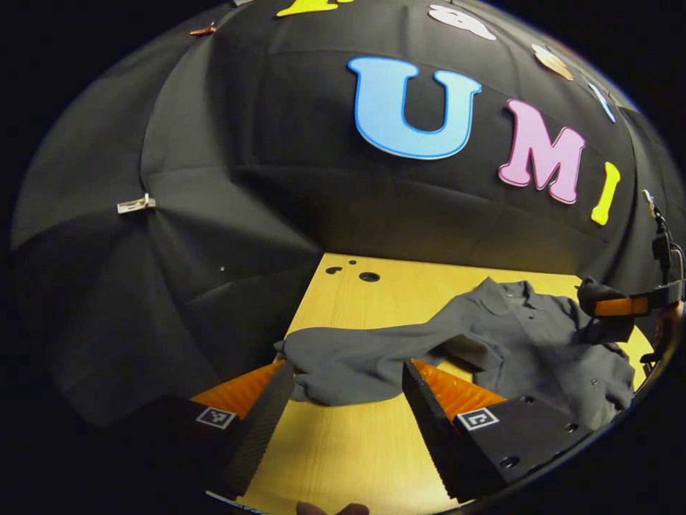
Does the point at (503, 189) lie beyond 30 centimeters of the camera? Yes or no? Yes.
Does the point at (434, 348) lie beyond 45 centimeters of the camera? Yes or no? No.
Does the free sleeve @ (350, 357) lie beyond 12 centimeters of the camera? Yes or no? Yes.
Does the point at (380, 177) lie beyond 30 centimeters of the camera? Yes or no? Yes.
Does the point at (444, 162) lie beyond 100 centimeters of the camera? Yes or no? No.
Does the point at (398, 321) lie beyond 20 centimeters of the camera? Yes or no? Yes.
